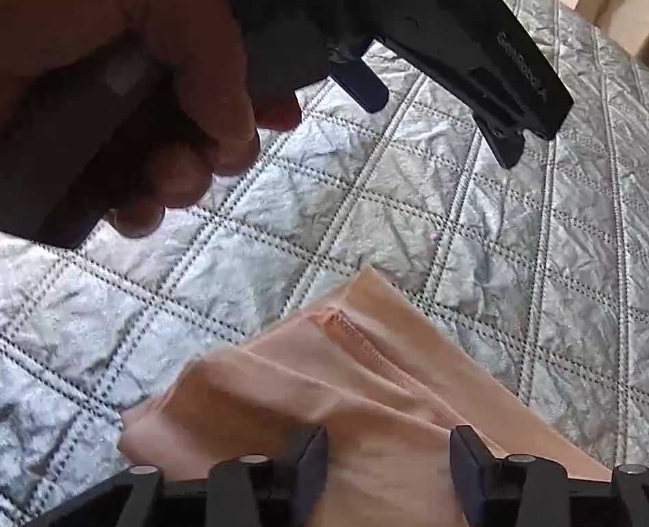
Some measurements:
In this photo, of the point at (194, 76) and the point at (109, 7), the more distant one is the point at (194, 76).
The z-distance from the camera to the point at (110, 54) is 4.3 inches.
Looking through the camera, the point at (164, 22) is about 4.2 inches away.
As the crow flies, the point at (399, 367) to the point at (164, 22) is 4.9 inches.
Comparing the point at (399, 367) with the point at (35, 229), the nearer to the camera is the point at (35, 229).
